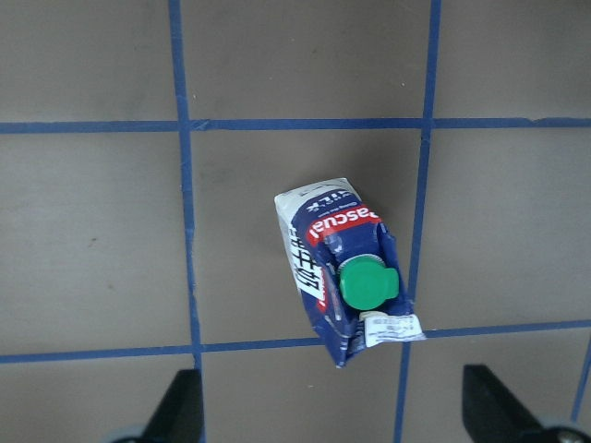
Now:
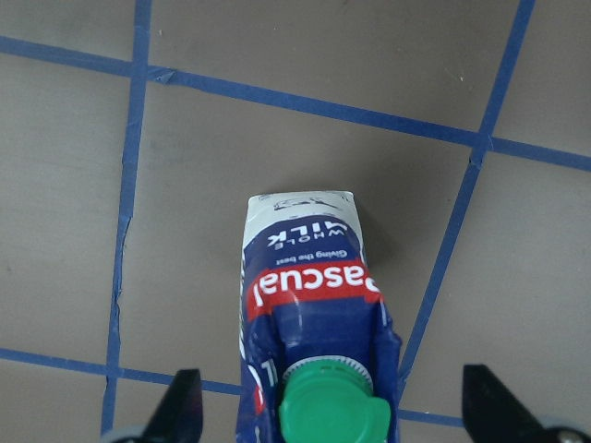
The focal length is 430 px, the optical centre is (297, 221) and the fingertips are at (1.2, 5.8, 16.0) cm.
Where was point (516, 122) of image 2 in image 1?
[447, 105]
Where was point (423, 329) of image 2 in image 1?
[416, 266]
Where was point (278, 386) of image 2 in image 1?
[336, 275]
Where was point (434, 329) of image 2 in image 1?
[424, 265]
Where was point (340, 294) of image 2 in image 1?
[358, 223]
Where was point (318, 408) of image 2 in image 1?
[360, 279]
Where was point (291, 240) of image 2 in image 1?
[322, 205]
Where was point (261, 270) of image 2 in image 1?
[311, 222]
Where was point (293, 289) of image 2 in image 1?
[332, 226]
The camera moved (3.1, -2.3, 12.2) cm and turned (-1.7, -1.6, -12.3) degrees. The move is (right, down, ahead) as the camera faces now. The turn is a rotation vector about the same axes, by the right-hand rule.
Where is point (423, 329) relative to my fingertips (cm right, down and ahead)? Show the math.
In image 1: (416, 266)
Lens distortion: small
With the camera's turn undone = (416, 266) rotated by (1.7, 1.6, 12.3) degrees = (417, 279)
Parallax in y = 279 - 329 = -50 px
Pixels from centre = 279 - 221 = 58 px
Depth = (focal length × move down - pixels from centre × move ahead) / parallax = (430 × (-2.3) - 58 × 12.2) / (-50) = (-989 - 707.6) / (-50) = -1696.6 / (-50) = 33.9 cm
Right of the camera = (x - centre x) × depth / focal length = (423 - 297) × 33.9 / 430 = 9.9 cm
Down from the camera = (y - centre y) × depth / focal length = (329 - 221) × 33.9 / 430 = 8.5 cm
From the fingertips = (right, down, depth) - fingertips = (9.9, 8.5, 33.9) - (1.2, 5.8, 16.0) = (8.7, 2.7, 17.9) cm
Between the fingers? no
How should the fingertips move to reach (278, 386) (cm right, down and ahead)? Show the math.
In image 1: (336, 275)
Lens distortion: small
With the camera's turn undone = (336, 275) rotated by (1.7, 1.6, 12.3) degrees = (337, 271)
Parallax in y = 271 - 386 = -115 px
Pixels from centre = 271 - 221 = 50 px
Depth = (focal length × move down - pixels from centre × move ahead) / parallax = (430 × (-2.3) - 50 × 12.2) / (-115) = (-989 - 610) / (-115) = -1599 / (-115) = 13.9 cm
Right of the camera = (x - centre x) × depth / focal length = (278 - 297) × 13.9 / 430 = -0.6 cm
Down from the camera = (y - centre y) × depth / focal length = (386 - 221) × 13.9 / 430 = 5.3 cm
From the fingertips = (right, down, depth) - fingertips = (-0.6, 5.3, 13.9) - (1.2, 5.8, 16.0) = (-1.8, -0.5, -2.1) cm
Between the fingers? yes
